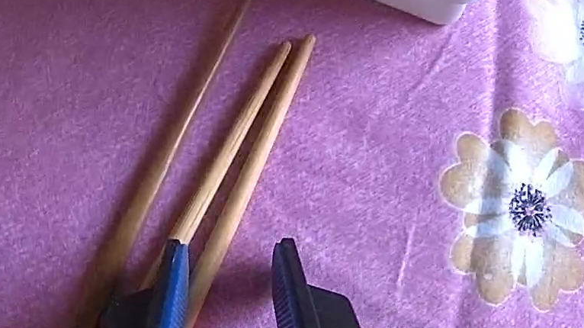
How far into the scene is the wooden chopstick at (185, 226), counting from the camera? roughly 13 centimetres
